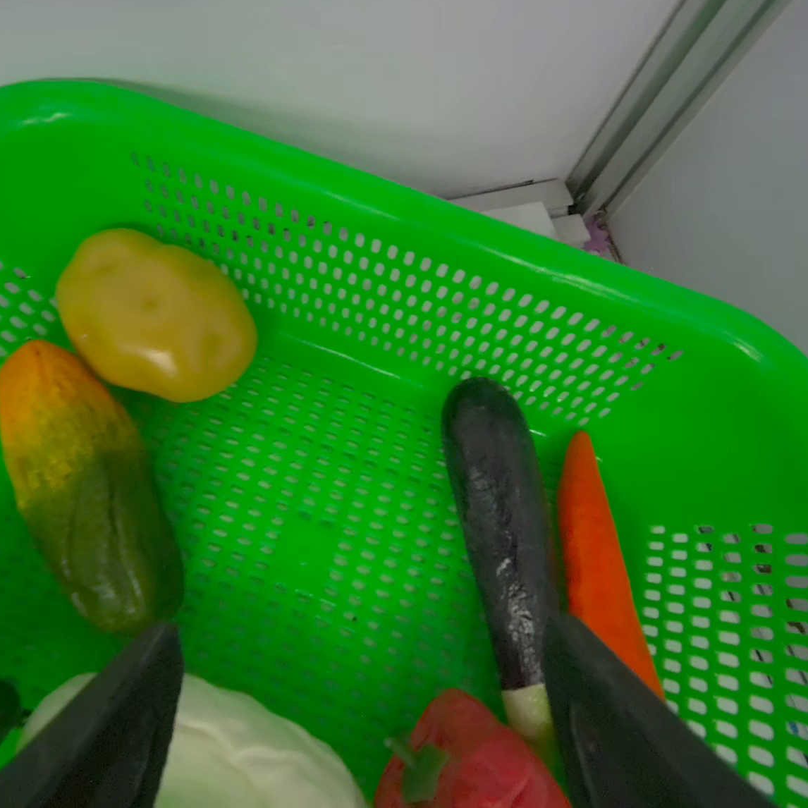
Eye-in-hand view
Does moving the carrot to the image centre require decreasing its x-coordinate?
Yes

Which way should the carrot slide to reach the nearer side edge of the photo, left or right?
Right

